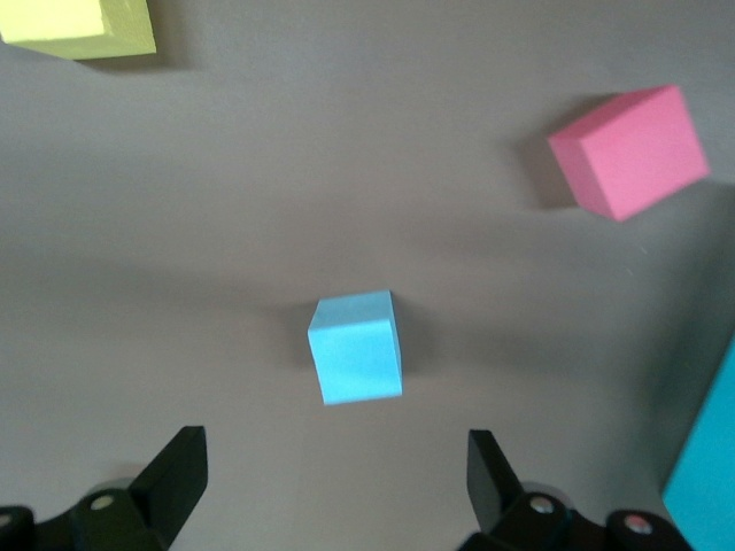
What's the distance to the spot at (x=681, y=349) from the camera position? About 37.0 cm.
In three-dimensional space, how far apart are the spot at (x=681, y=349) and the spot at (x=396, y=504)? About 29.2 cm.
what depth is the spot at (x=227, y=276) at About 36.1 cm.
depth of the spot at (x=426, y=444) About 40.7 cm.
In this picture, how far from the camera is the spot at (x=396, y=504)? About 43.0 cm.
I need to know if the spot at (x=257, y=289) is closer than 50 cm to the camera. Yes.
